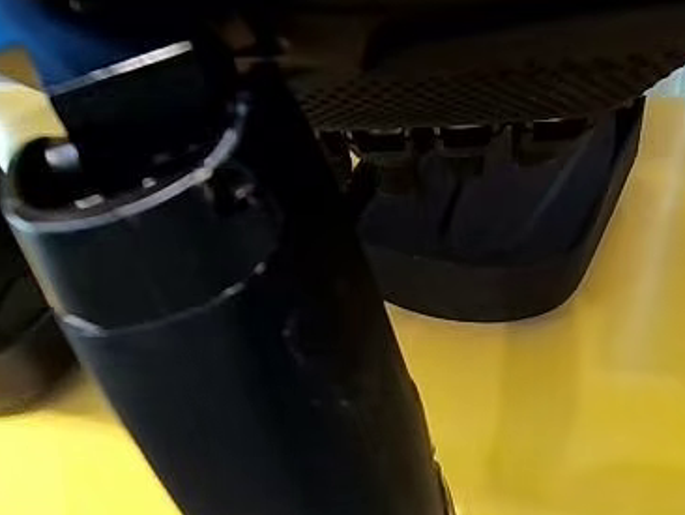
I need to know: is pixel 453,90 nearer the camera than pixel 474,392 is? (Y/N)
Y
Pixel 480,476 and pixel 27,72: distance? Measure in centimeters. A rough figure will do. Tell me briefly.
Straight-line distance, pixel 480,476 to pixel 27,72: 23 cm.
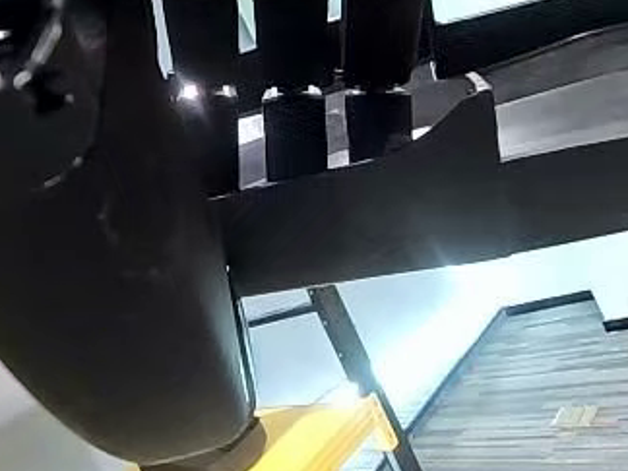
I need to know: is pixel 429,198 nearer the camera than pixel 563,62 is? (Y/N)
Y
Pixel 196,241 and pixel 26,328: distance? Measure in centimeters. A rough figure will do. Tell me briefly.
Straight-line distance, pixel 196,241 to pixel 26,328: 2 cm.
